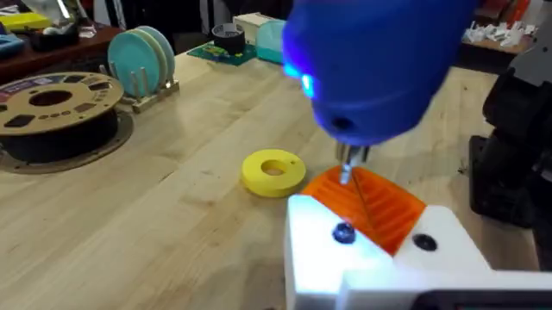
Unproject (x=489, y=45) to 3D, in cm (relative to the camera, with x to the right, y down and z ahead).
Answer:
(99.2, -52.0, 144.3)

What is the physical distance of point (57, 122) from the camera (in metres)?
0.408

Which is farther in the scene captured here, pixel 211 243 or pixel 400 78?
pixel 211 243

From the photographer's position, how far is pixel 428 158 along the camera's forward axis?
496 mm

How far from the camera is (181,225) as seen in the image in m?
0.365

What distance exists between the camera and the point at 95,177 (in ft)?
1.394

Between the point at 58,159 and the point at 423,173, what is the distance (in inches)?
20.71

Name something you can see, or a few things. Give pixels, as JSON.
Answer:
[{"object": "holder", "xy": [379, 257]}]

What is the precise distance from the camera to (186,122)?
551 millimetres

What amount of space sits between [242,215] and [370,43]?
0.329 metres

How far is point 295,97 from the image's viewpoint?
0.653m

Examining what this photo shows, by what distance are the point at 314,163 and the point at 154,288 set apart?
27.2cm

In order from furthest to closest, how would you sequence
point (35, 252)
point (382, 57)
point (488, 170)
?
point (488, 170) → point (35, 252) → point (382, 57)

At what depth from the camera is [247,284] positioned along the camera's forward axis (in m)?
0.308

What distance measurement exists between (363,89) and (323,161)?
40.0cm

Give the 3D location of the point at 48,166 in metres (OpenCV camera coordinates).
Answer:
(-0.311, 0.012, 0.434)

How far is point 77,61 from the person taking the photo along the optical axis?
3.737 feet

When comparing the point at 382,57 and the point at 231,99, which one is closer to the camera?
the point at 382,57
